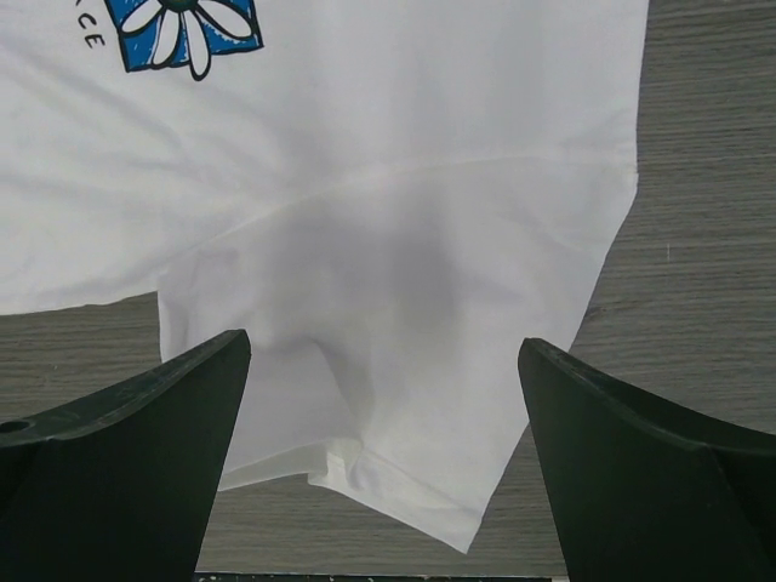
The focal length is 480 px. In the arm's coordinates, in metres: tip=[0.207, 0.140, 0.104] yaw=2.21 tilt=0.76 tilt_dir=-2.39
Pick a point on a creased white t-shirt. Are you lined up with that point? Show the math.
Creased white t-shirt: pixel (386, 187)
Going straight down, the gripper lands at: (402, 304)
Gap right in the image ≈ -0.008 m
Gap up in the image ≈ 0.058 m
Image right, in the arm's axes = (cos(yaw), sin(yaw)) = (cos(2.21), sin(2.21)) = (-0.597, 0.803)
Image up, in the arm's axes = (-sin(yaw), cos(yaw)) = (-0.803, -0.597)
Move = gap right * image right + gap up * image up = -0.008 * (-0.597, 0.803) + 0.058 * (-0.803, -0.597) = (-0.042, -0.041) m
Target = tip + move = (0.207, 0.140) + (-0.042, -0.041) = (0.165, 0.099) m
Length of the move = sqrt((-0.042)^2 + (-0.041)^2) = 0.059 m
Lined up (within 0.02 m)? 0.059 >= 0.02, so no
